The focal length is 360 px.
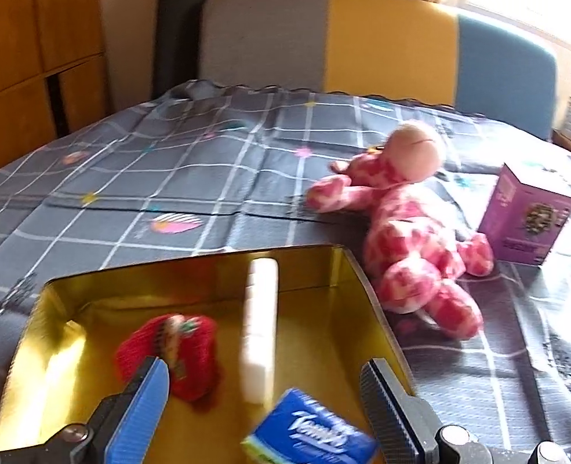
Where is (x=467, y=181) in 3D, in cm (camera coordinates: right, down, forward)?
(34.6, -10.3, 61.2)

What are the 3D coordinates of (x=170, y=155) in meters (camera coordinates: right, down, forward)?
(-0.206, -0.141, 0.611)

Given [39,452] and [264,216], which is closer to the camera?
[39,452]

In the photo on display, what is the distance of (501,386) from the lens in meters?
0.25

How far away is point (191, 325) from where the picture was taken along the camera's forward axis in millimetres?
236

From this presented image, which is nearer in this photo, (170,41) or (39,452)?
(39,452)

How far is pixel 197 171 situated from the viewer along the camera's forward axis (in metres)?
0.54

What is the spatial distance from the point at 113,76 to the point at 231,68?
622 mm

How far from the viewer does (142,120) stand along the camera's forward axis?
78.0 cm

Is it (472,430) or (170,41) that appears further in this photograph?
(170,41)

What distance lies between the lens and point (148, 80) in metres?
1.24

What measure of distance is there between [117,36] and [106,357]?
4.443ft

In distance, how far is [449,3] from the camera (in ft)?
3.11

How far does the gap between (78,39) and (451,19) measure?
1.22m

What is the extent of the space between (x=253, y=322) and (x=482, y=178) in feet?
1.92

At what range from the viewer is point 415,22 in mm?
835

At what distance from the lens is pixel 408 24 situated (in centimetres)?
84.0

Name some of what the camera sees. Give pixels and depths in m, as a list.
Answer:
- gold tray (35, 327): 0.231 m
